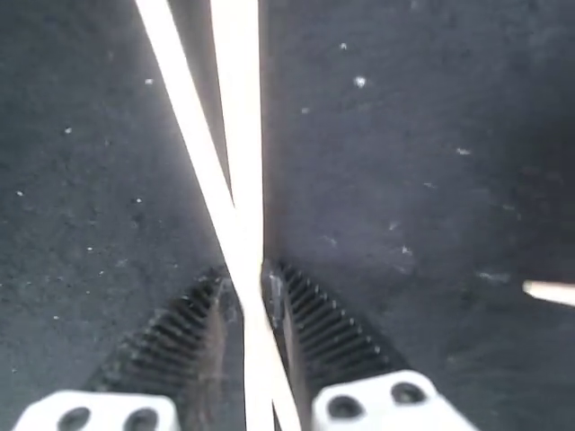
Give me the range from the camera to the point at (297, 20).
Approx. 102 mm
Guess how far the point at (51, 21) is from the lens.
Approx. 105 mm
how far away is the point at (155, 237) from the camera in this shot
Approx. 134 mm
Quick one: the point at (34, 286) or the point at (513, 142), which is farther out from the camera?
The point at (34, 286)
Looking at this photo, what's the depth of the point at (101, 341)?
Approx. 158 mm
Guess how far the point at (529, 346) is from the lens.
Approx. 146 mm
